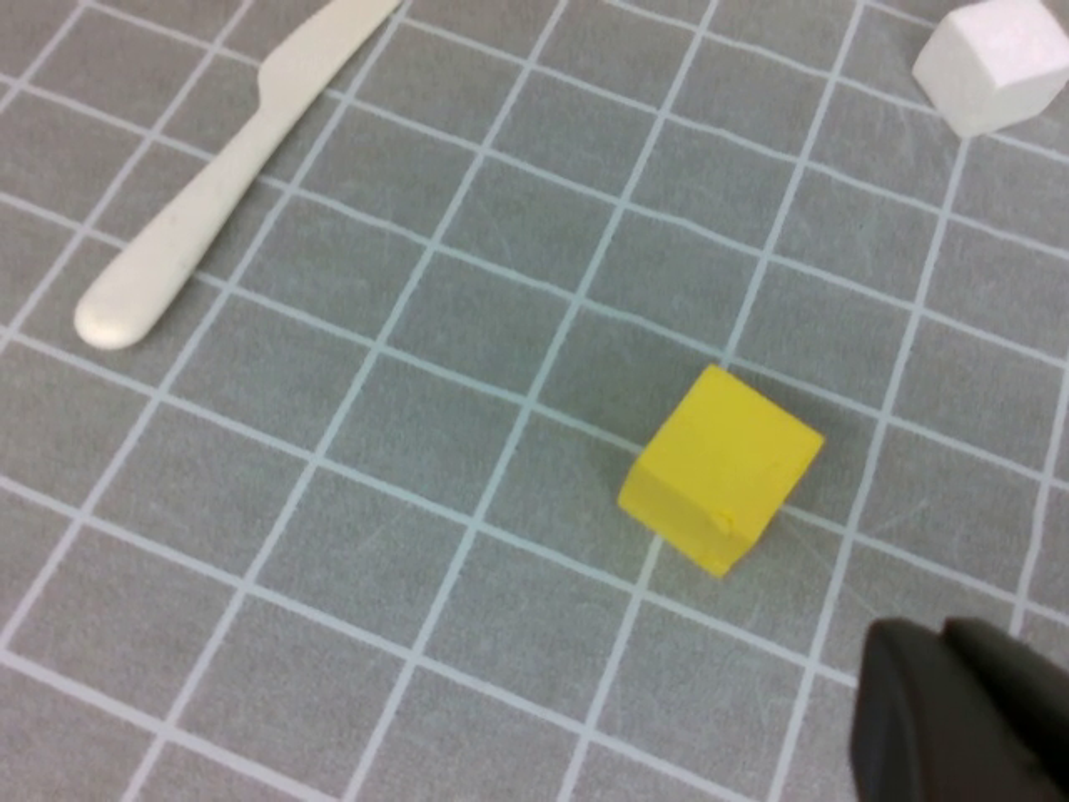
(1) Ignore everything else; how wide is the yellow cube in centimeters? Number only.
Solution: 3.3
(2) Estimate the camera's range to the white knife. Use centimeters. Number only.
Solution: 28.0
